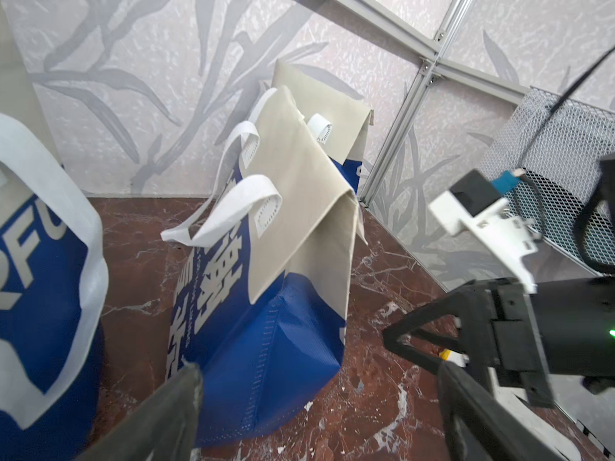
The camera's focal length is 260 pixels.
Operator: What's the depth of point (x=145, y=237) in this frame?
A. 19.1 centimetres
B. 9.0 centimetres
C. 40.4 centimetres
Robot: C
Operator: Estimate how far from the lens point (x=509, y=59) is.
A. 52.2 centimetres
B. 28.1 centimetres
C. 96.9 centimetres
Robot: A
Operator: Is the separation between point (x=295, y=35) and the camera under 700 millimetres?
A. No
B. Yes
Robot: B
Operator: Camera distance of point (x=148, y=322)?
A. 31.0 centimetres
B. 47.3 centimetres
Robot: A
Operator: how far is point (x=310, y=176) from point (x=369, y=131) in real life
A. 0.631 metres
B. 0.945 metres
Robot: A
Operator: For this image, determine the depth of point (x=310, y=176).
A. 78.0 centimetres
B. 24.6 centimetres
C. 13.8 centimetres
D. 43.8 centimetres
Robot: C
